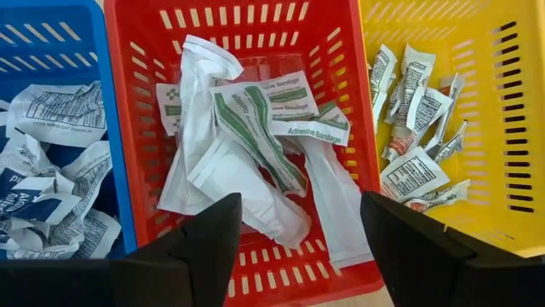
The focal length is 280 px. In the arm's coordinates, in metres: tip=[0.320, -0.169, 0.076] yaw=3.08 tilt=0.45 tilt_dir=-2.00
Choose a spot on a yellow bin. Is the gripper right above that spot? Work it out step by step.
Yellow bin: at (481, 34)
Where the gripper would land: (278, 194)
Gap right in the picture: about 0.132 m
Gap up in the picture: about 0.100 m
Picture right, in the arm's axes = (cos(yaw), sin(yaw)) = (cos(3.08), sin(3.08)) = (-0.998, 0.062)
Picture up, in the arm's axes = (-sin(yaw), cos(yaw)) = (-0.062, -0.998)
Move = gap right * picture right + gap up * picture up = 0.132 * (-0.998, 0.062) + 0.100 * (-0.062, -0.998) = (-0.138, -0.092) m
Goal = tip + move = (0.320, -0.169) + (-0.138, -0.092) = (0.182, -0.261) m
Length of the move = sqrt((-0.138)^2 + (-0.092)^2) = 0.166 m
Lined up (within 0.02 m)? 0.166 >= 0.02, so no
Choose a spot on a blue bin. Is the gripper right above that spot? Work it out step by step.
Blue bin: at (54, 42)
Where the gripper would land: (278, 194)
Gap right in the picture: about -0.112 m
Gap up in the picture: about 0.075 m
Picture right, in the arm's axes = (cos(yaw), sin(yaw)) = (cos(3.08), sin(3.08)) = (-0.998, 0.062)
Picture up, in the arm's axes = (-sin(yaw), cos(yaw)) = (-0.062, -0.998)
Move = gap right * picture right + gap up * picture up = -0.112 * (-0.998, 0.062) + 0.075 * (-0.062, -0.998) = (0.107, -0.082) m
Goal = tip + move = (0.320, -0.169) + (0.107, -0.082) = (0.427, -0.251) m
Length of the move = sqrt(0.107^2 + (-0.082)^2) = 0.135 m
Lined up (within 0.02 m)? 0.135 >= 0.02, so no
